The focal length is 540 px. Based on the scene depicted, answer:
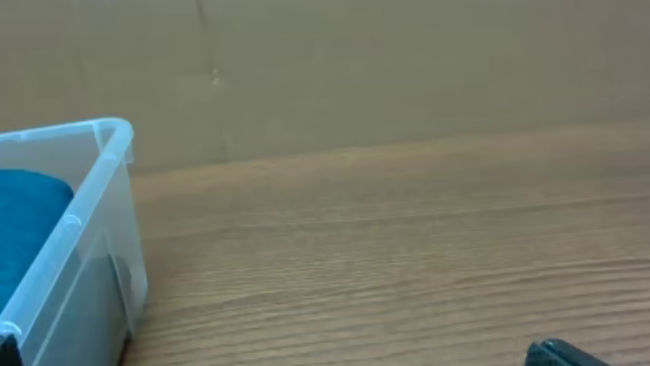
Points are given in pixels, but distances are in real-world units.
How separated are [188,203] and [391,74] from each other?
267 mm

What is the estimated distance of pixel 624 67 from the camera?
623 millimetres

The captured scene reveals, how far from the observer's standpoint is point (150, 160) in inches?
25.27

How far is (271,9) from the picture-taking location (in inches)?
22.76

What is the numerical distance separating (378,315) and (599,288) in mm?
151

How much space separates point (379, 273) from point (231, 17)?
328mm

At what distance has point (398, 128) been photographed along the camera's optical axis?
641 millimetres

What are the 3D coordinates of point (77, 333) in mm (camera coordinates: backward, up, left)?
(-270, -78, 129)

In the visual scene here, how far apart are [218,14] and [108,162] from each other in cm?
30.0

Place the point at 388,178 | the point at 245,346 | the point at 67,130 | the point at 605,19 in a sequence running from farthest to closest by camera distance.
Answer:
the point at 605,19, the point at 388,178, the point at 67,130, the point at 245,346

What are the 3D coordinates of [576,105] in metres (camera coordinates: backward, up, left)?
(-0.639, 0.088, -0.283)

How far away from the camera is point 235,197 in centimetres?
55.9

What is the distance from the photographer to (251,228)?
501mm

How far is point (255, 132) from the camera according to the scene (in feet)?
2.081

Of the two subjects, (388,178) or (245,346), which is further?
(388,178)

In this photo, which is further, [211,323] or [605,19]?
[605,19]

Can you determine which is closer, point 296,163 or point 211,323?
point 211,323

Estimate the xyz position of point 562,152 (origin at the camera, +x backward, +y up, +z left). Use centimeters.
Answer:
(-57.5, 3.2, -24.1)

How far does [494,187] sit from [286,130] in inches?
9.48

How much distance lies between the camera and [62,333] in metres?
0.245

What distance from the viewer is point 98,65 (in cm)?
59.2

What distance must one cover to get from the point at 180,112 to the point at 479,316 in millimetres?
405

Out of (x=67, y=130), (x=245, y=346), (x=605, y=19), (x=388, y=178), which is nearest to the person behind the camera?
(x=245, y=346)
